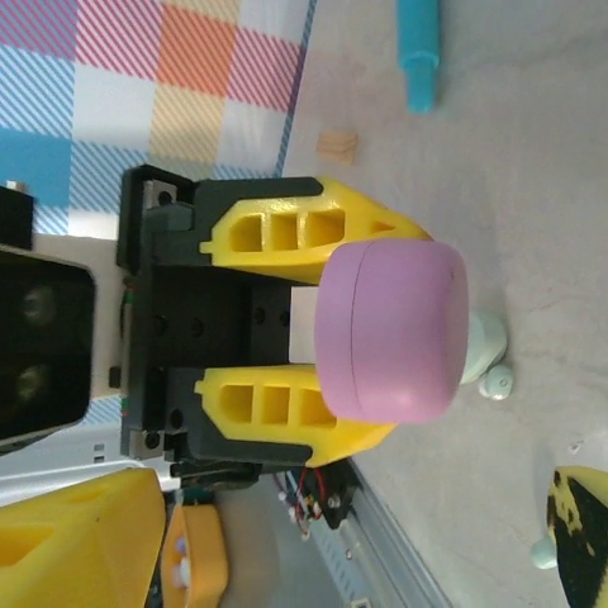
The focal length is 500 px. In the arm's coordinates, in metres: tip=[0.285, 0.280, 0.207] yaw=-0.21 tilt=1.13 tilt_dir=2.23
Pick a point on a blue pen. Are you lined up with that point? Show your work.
Blue pen: pixel (423, 47)
Where the gripper would land if lowered straight down: right of the image
Error right in the image ≈ -0.169 m
Error up in the image ≈ 0.268 m
Image right, in the arm's axes = (cos(yaw), sin(yaw)) = (cos(-0.21), sin(-0.21)) = (0.978, -0.208)
Image up, in the arm's axes = (-sin(yaw), cos(yaw)) = (0.208, 0.978)
Move = error right · image right + error up · image up = -0.169 · (0.978, -0.208) + 0.268 · (0.208, 0.978) = (-0.110, 0.297) m
New position = tip + move = (0.285, 0.280) + (-0.110, 0.297) = (0.175, 0.577) m
Length of the move = √((-0.110)² + 0.297²) = 0.317 m
Lined up (within 0.02 m)? 0.317 ≥ 0.02, so no
